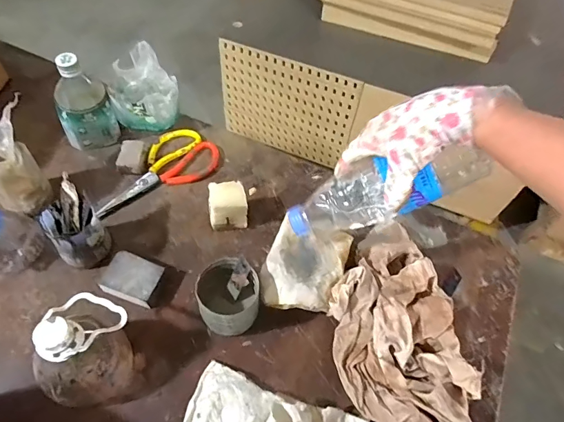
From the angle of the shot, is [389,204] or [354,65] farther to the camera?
[354,65]

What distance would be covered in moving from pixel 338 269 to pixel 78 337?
0.288 meters

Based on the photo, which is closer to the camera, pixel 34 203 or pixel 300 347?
pixel 300 347

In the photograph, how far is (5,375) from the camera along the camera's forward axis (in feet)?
1.468

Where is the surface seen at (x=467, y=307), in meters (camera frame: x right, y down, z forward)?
(0.240, 0.125, 0.521)

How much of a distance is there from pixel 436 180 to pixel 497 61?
1.114 meters

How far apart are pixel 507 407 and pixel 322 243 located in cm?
104.2

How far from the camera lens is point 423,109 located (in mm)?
350

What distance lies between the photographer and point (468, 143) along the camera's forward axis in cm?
34.1

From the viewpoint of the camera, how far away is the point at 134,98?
25.50 inches

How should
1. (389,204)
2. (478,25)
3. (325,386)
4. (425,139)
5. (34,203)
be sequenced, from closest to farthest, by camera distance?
(425,139) < (389,204) < (325,386) < (34,203) < (478,25)

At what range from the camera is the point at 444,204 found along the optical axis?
4.999 feet

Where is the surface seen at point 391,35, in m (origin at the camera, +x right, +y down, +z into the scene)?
(0.367, -0.587, 1.352)

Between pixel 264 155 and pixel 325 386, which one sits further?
pixel 264 155

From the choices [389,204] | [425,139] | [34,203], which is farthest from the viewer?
[34,203]

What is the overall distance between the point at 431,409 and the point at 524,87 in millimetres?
1236

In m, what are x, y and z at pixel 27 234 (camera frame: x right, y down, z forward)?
(-0.332, 0.030, 0.507)

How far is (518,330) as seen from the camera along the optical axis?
4.433 ft

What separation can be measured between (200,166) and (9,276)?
0.979 ft

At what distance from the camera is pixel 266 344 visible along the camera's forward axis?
48.2 centimetres

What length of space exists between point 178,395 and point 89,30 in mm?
2107

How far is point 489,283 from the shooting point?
54.8cm

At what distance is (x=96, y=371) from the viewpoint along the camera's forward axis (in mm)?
387
